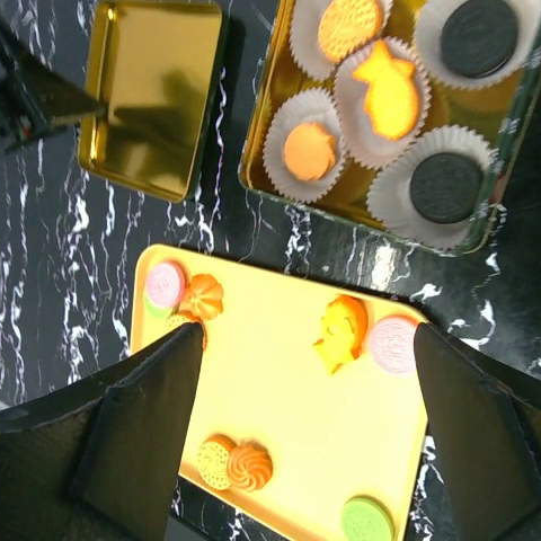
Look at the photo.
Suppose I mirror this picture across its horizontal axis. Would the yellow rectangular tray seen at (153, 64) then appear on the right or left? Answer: left
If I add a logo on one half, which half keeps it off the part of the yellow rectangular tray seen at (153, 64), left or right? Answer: right
